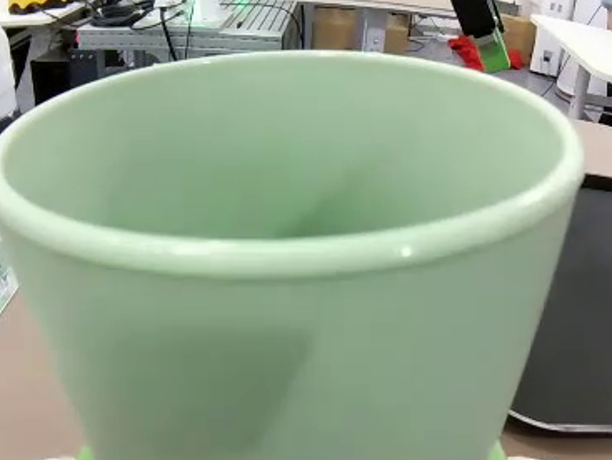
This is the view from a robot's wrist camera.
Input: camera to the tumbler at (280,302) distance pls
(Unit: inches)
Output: 2.1 inches, roughly.
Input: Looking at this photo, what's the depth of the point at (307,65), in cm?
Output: Roughly 11.6 centimeters from the viewpoint.
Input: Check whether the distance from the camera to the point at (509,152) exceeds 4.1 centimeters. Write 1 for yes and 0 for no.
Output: 1
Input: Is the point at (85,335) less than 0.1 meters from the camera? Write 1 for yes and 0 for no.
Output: 1
